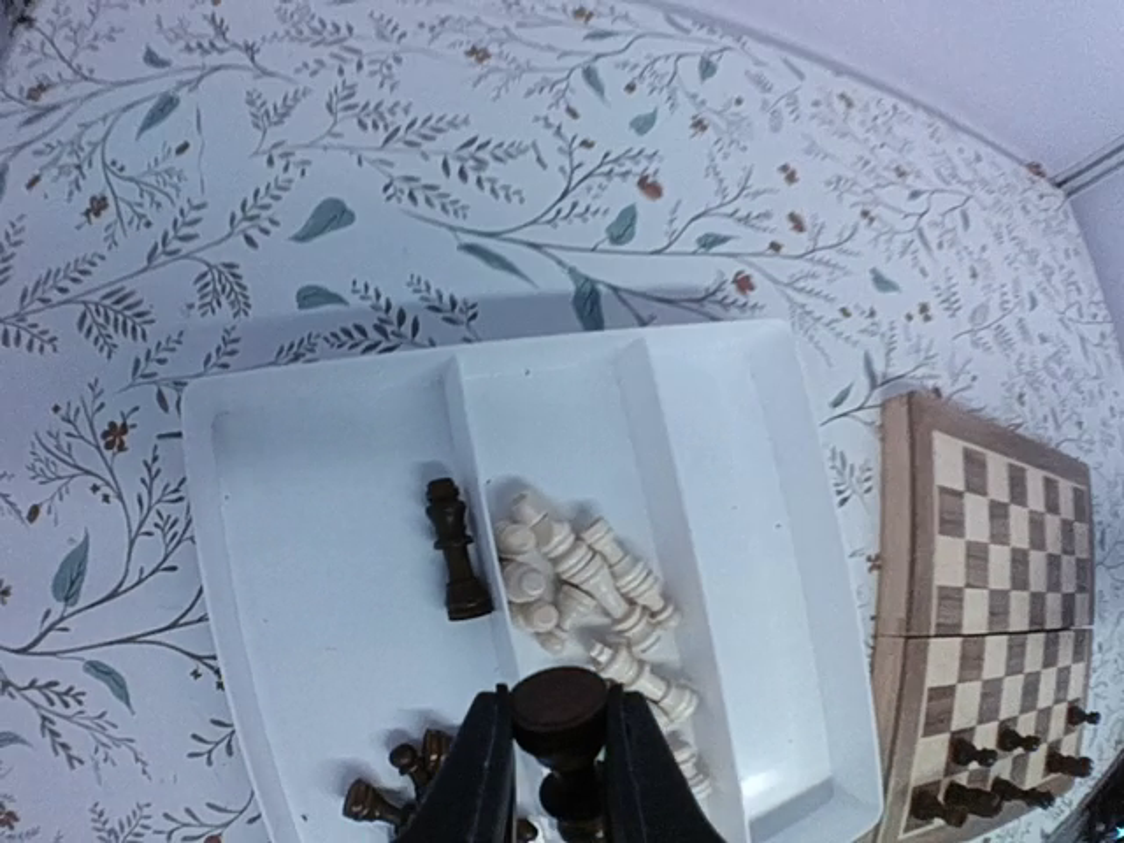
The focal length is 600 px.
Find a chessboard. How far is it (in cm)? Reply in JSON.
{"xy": [986, 587], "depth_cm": 30.0}
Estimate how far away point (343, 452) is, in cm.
22.7
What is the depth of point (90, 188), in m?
0.213
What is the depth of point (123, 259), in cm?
21.4
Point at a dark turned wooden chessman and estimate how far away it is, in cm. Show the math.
Pixel: (466, 596)
Edge pixels: (437, 479), (472, 617)
Span in the image = √((472 − 437)² + (617 − 479)²) = 142 px
Actual span ≈ 5.4 cm
Distance = focal length × actual span ÷ span in the image = 600 × 5.4 ÷ 142 = 22.8 cm
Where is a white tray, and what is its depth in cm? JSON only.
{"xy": [274, 508], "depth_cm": 21.3}
